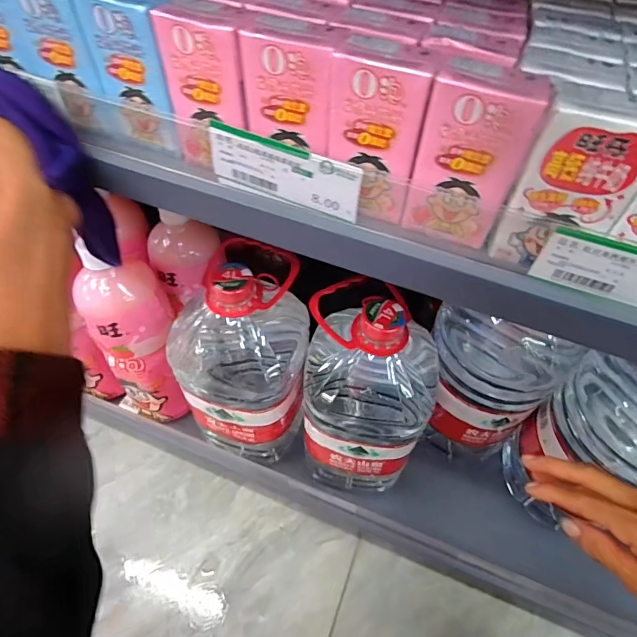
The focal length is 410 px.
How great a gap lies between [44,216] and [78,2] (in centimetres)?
12.1

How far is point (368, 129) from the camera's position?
21.8 centimetres

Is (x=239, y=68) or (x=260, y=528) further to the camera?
(x=260, y=528)

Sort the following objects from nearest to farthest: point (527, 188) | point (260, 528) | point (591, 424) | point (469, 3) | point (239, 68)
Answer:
point (527, 188) → point (239, 68) → point (469, 3) → point (591, 424) → point (260, 528)

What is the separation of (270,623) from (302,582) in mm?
66

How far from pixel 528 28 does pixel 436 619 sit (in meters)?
0.706

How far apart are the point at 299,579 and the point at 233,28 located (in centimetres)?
68.3

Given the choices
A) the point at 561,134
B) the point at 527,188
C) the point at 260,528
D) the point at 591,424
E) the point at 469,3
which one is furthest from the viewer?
the point at 260,528

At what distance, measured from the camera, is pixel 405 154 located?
21.9 cm

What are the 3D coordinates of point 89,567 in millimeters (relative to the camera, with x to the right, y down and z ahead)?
(-125, 136, 233)

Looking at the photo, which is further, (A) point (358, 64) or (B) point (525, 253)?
(B) point (525, 253)

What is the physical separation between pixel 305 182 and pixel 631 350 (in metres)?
0.214

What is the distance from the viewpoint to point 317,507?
585 millimetres

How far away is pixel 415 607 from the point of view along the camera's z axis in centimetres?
60.2

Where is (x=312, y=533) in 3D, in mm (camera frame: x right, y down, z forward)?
(-7, 339, 658)

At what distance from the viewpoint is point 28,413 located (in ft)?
0.725

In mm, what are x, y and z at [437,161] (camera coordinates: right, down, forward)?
(63, -82, 213)

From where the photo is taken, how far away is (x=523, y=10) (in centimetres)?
24.9

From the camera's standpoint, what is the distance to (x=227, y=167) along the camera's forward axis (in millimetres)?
262

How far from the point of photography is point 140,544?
25.29 inches

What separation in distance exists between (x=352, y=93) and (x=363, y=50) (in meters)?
0.019

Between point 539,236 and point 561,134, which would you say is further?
point 539,236

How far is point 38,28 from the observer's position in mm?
256
